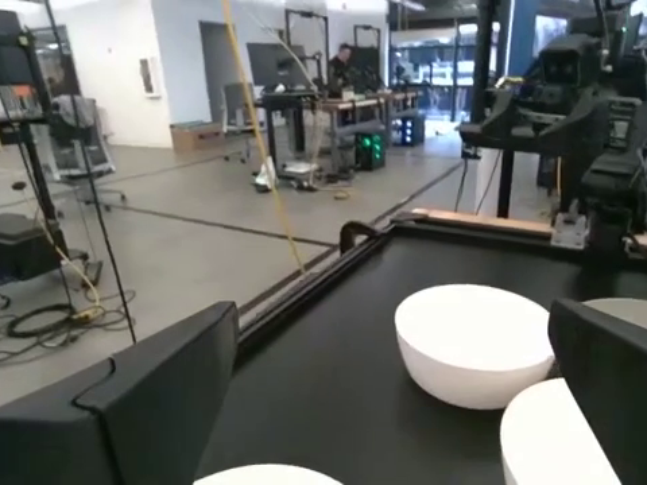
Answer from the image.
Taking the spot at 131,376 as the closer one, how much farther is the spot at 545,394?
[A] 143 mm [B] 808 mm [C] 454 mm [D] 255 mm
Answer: D
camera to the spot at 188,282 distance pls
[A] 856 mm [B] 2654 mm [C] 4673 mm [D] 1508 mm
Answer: B
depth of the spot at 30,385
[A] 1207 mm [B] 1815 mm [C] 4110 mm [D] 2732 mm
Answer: B
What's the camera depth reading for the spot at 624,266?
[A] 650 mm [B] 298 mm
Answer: A
